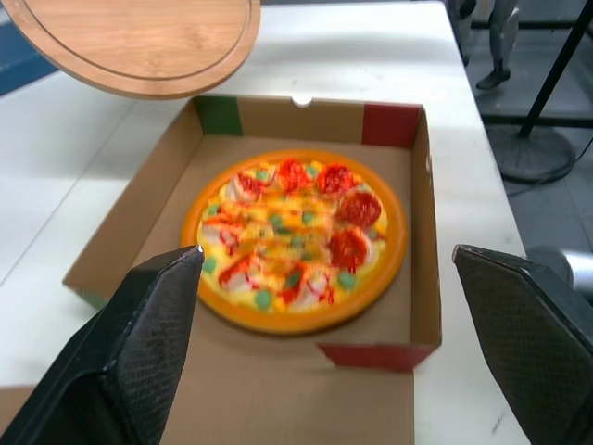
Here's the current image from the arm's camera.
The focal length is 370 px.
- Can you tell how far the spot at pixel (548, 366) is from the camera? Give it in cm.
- 6.5 centimeters
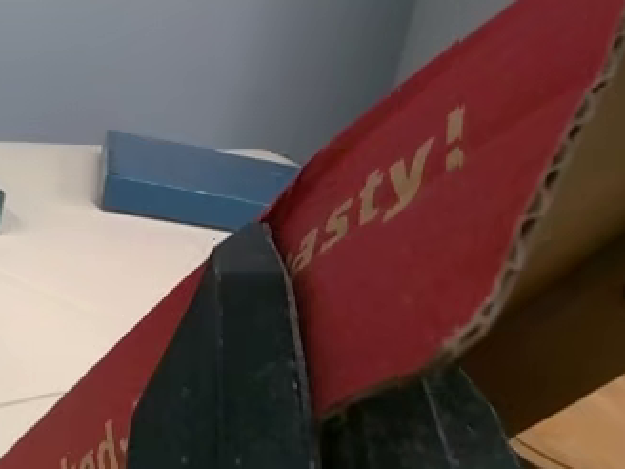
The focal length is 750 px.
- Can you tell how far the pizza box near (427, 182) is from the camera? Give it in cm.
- 7.1 centimeters
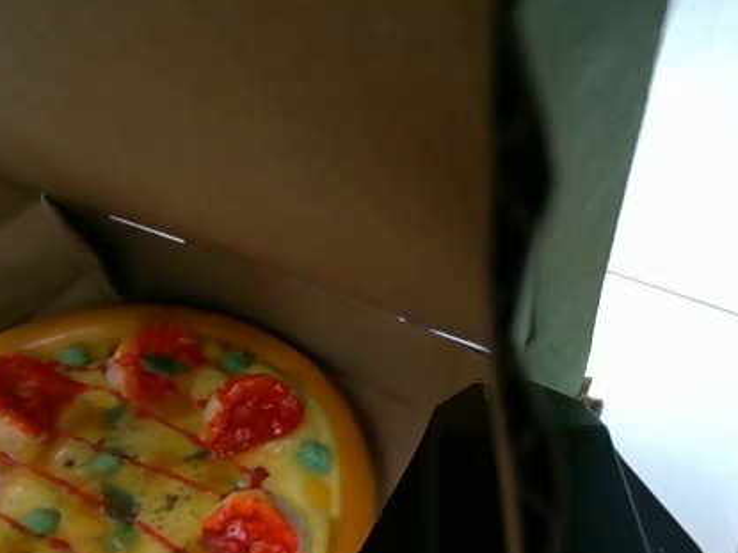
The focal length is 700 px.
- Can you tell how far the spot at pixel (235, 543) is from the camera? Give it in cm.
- 19.6 centimeters
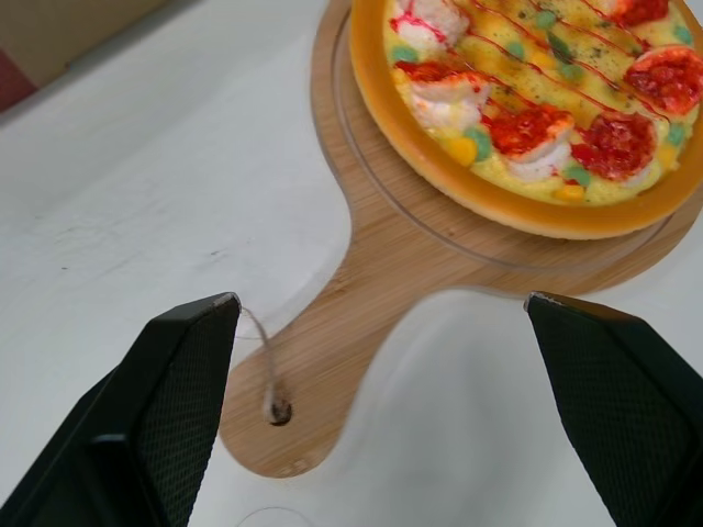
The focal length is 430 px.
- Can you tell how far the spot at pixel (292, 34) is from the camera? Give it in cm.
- 20.0 centimeters
